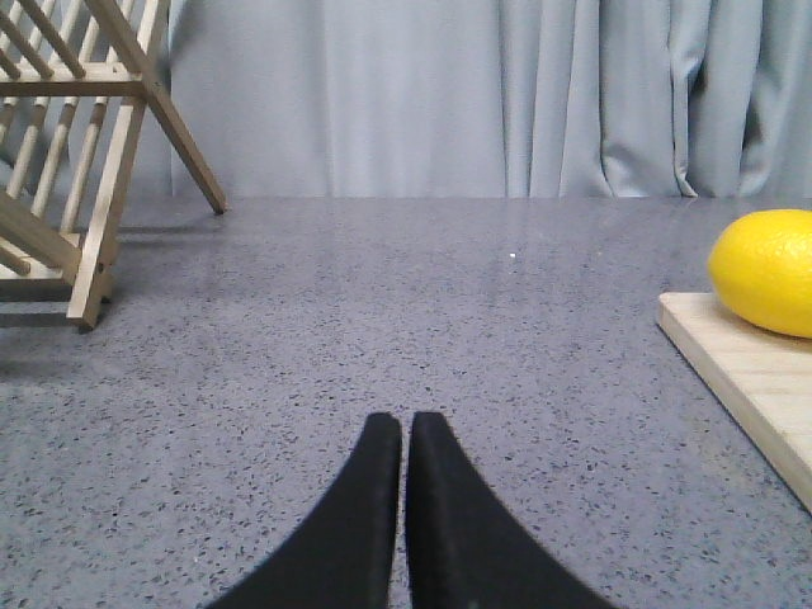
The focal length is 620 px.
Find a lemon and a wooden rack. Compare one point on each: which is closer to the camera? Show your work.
Lemon: pixel (759, 260), depth ≈ 31.5 cm
Wooden rack: pixel (97, 56), depth ≈ 50.4 cm
Compare the depths: 31.5 < 50.4
Answer: lemon
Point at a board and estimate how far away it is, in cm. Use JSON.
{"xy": [756, 371], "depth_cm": 29.9}
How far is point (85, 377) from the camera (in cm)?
33.7
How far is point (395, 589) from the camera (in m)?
0.06
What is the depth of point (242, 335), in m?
0.38
